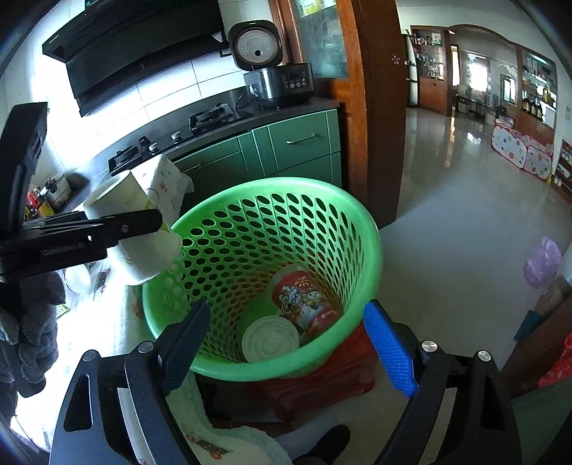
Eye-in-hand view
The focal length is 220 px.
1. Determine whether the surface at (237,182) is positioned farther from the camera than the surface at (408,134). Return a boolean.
False
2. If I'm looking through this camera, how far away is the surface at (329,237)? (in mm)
318
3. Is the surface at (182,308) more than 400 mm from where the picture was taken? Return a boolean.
False
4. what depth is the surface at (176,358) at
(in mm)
69
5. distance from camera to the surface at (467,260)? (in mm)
951
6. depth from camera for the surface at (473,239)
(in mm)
1030
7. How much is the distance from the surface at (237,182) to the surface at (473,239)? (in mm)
1429
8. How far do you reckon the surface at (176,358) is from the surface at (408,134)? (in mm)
3200
